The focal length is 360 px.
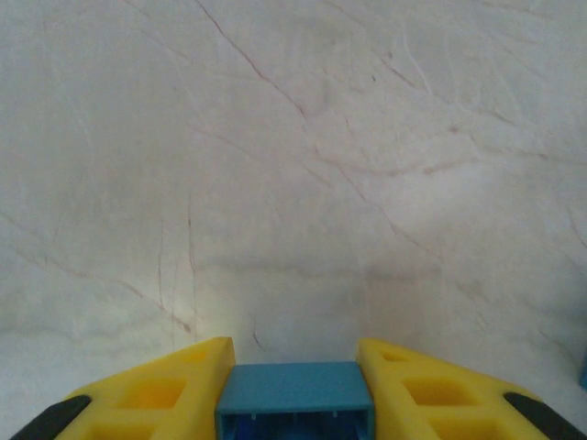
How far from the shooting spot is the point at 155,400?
2.84 inches

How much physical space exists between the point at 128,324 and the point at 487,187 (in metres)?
0.105

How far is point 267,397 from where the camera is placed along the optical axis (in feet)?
0.238

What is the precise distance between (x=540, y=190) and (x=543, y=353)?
42 millimetres

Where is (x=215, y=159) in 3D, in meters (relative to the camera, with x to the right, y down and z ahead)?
(-0.020, -0.017, 0.098)

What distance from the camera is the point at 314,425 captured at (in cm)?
7.3

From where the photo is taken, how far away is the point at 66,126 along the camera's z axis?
0.334 feet

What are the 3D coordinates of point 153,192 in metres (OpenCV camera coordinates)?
(-0.038, -0.008, 0.100)

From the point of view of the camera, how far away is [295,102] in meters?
0.095

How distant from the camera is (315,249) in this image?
0.096 metres

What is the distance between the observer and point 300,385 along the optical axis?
0.077m

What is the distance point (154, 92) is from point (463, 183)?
8.6cm

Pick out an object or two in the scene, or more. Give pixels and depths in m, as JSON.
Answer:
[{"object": "blue brick", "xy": [293, 403], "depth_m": 0.070}]

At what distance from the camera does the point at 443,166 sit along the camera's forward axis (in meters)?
0.092

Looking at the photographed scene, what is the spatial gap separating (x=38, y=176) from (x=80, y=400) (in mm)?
70
